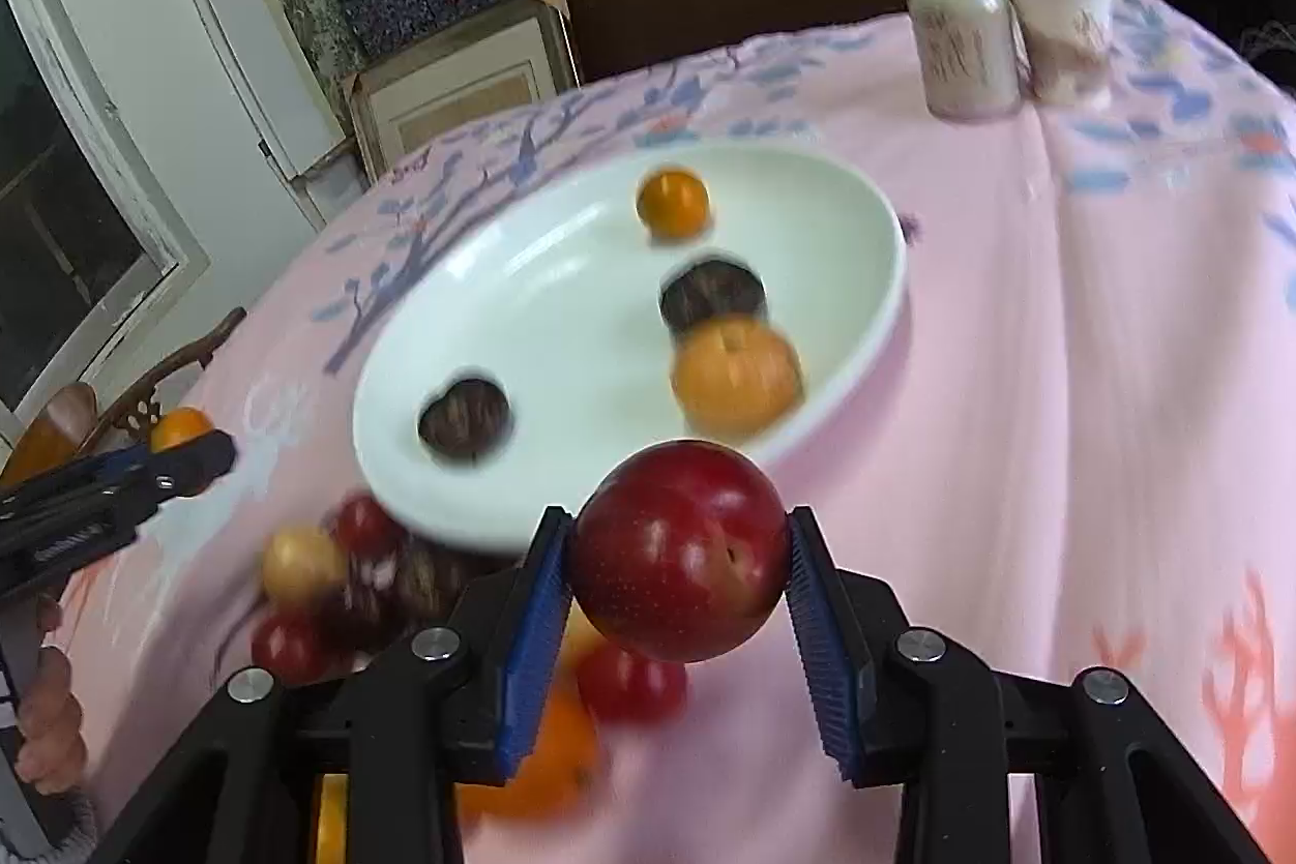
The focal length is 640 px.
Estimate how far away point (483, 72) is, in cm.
120.5
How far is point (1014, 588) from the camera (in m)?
0.155
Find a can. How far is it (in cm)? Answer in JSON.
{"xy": [955, 5], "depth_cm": 30.2}
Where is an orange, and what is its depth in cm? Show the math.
Location: (674, 206)
Edge pixels: (673, 168), (673, 240)
Size in the image = 240 - 168 = 72 px
Physical size ≈ 3.8 cm
Distance from the camera = focal length * physical size / size in the image = 640 * 3.8 / 72 = 33.8 cm
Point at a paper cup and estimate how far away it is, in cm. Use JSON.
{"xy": [1065, 0], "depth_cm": 27.2}
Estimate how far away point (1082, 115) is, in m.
0.313
